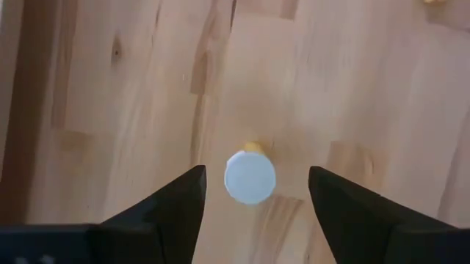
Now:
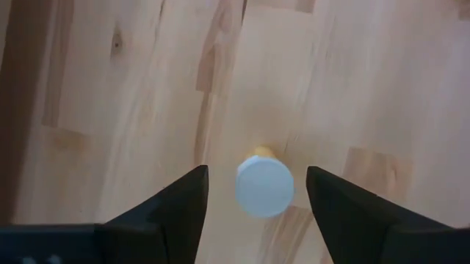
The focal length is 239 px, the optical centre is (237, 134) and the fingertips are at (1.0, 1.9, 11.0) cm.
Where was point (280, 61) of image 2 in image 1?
[267, 63]
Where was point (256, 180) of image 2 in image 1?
[241, 173]
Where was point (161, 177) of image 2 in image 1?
[161, 175]
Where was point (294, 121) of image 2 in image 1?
[281, 118]
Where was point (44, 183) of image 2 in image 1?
[54, 182]
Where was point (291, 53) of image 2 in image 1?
[277, 57]
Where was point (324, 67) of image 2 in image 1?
[307, 68]
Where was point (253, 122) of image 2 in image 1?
[244, 120]
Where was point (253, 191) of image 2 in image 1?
[240, 182]
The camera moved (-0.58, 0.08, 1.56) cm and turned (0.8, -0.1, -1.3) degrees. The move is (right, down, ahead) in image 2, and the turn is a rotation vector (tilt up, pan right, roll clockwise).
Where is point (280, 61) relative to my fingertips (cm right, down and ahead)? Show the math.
Same point in image 1: (267, 63)
Lens distortion: small, but the parallax is too slight for a reliable depth
Depth ≈ 15.8 cm
Right of the camera = (x − centre x) × depth ÷ focal length = (280 − 237) × 15.8 ÷ 239 = 2.8 cm
Down from the camera = (y − centre y) × depth ÷ focal length = (61 − 134) × 15.8 ÷ 239 = -4.8 cm
Offset = (right, down, depth) − fingertips = (2.8, -4.8, 15.8) − (1.0, 1.9, 11.0) = (1.8, -6.7, 4.8) cm
Between the fingers? no
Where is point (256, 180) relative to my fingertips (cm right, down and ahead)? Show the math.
Same point in image 1: (241, 173)
Lens distortion: small
With the camera's turn undone = (241, 173) rotated by (-0.8, 0.1, 1.3) degrees = (241, 177)
Parallax in x = 241 − 256 = -15 px
Pixels from centre = 241 − 237 = 4 px
Depth = (focal length × move right − pixels from centre × move ahead) ÷ parallax = (239 × (-0.58) − 4 × 1.56) ÷ (-15) = (-138.62 − 6.24) ÷ (-15) = -144.86 ÷ (-15) = 9.7 cm
Right of the camera = (x − centre x) × depth ÷ focal length = (256 − 237) × 9.7 ÷ 239 = 0.8 cm
Down from the camera = (y − centre y) × depth ÷ focal length = (180 − 134) × 9.7 ÷ 239 = 1.9 cm
Offset = (right, down, depth) − fingertips = (0.8, 1.9, 9.7) − (1.0, 1.9, 11.0) = (-0.2, 0.0, -1.3) cm
Between the fingers? yes
